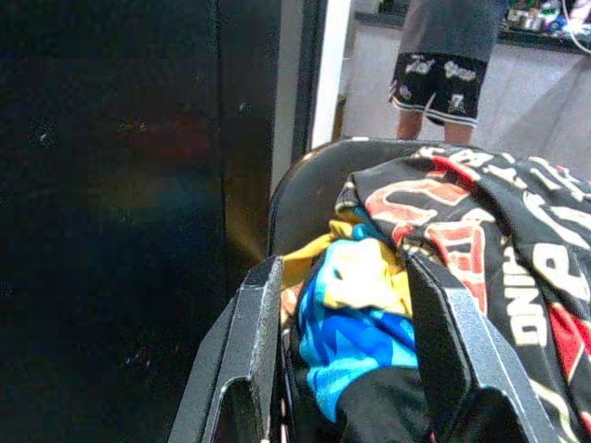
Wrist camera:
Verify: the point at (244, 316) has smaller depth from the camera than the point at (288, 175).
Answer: yes
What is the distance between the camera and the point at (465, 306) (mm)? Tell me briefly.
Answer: The point at (465, 306) appears at a camera distance of 83 mm.
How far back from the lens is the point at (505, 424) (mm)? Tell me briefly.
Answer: The distance from the camera to the point at (505, 424) is 66 mm.
